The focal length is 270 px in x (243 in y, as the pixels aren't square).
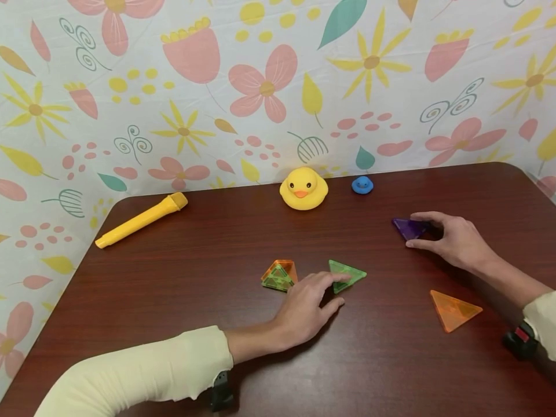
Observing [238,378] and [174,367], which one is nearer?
[174,367]

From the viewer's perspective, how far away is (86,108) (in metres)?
0.53

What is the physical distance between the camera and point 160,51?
0.42 meters

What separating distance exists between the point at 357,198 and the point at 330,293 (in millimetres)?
265

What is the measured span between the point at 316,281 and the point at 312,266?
98mm

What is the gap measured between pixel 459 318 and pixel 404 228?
19.2cm

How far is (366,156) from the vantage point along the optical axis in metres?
0.63

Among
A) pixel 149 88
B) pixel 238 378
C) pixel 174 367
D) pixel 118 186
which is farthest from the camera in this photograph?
pixel 118 186

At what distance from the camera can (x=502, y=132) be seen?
0.59 metres

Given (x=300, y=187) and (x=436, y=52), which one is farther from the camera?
(x=300, y=187)

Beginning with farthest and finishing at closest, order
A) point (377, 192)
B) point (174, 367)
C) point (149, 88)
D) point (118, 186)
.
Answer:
point (118, 186) → point (377, 192) → point (149, 88) → point (174, 367)

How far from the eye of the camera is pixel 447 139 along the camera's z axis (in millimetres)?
596

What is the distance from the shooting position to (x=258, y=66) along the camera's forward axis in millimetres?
448

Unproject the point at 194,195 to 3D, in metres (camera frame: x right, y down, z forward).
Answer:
(-0.229, -0.040, 0.741)

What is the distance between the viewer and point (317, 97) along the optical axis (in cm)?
50.9

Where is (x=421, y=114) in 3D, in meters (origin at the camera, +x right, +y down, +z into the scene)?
(0.263, -0.192, 0.522)

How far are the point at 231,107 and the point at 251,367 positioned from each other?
492mm

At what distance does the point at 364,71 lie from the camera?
45.7 centimetres

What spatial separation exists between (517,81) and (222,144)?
1.770 feet

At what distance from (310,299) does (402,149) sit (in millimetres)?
414

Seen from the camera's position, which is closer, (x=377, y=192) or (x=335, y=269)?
(x=335, y=269)

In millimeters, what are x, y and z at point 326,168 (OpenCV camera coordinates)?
(116, -107, 673)

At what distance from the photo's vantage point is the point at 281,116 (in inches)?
21.08
